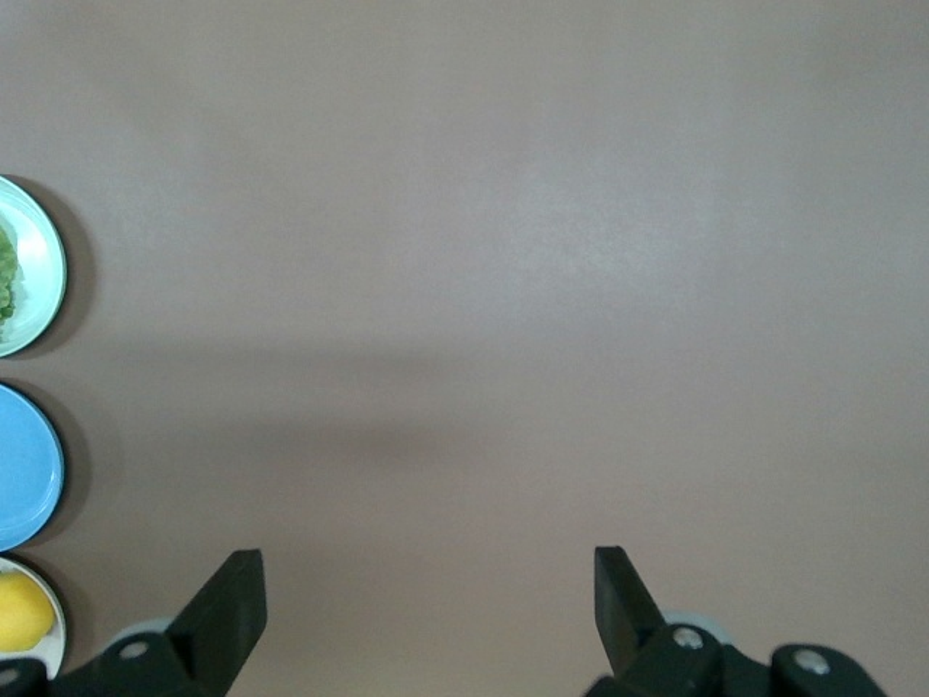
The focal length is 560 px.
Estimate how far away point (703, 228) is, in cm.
57.6
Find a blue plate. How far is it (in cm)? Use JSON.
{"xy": [31, 449], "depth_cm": 61.4}
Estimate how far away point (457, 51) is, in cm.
56.4
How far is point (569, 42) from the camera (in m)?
0.560
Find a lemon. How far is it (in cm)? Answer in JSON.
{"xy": [26, 613], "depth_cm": 59.5}
